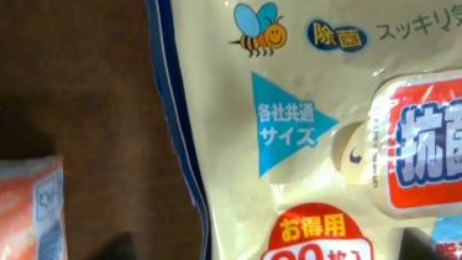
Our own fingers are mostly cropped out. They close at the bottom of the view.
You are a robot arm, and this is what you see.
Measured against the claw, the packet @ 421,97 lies right.
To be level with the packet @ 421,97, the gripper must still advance 4.6 cm.
